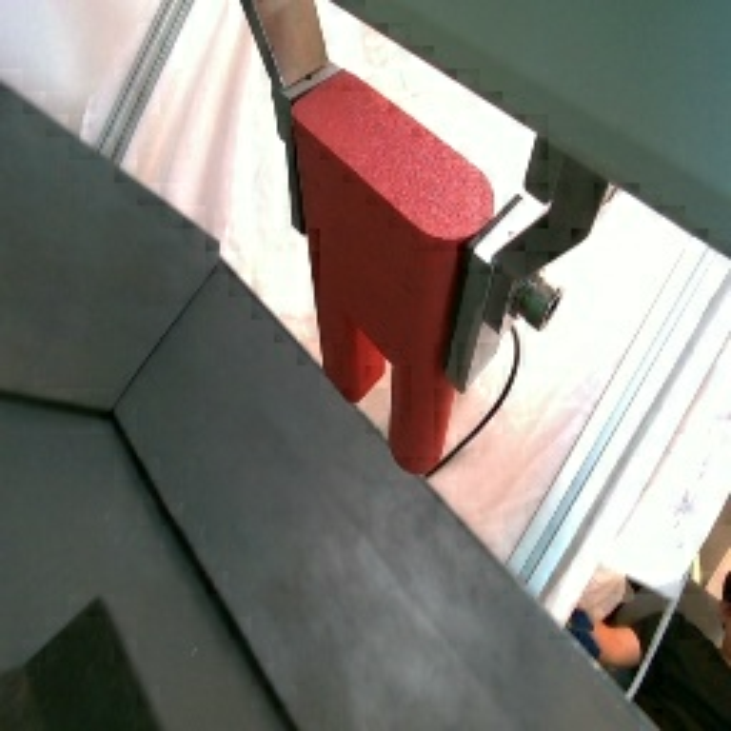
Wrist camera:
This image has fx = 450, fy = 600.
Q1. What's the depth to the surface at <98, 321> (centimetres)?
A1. 44.6

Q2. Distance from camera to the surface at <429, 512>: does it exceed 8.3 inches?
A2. Yes.

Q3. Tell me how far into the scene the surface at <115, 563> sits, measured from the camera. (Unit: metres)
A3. 0.328

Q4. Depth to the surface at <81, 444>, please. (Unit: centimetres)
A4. 40.1

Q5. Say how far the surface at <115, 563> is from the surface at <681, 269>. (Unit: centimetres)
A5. 56.5

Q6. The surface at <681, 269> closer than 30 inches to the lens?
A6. Yes.

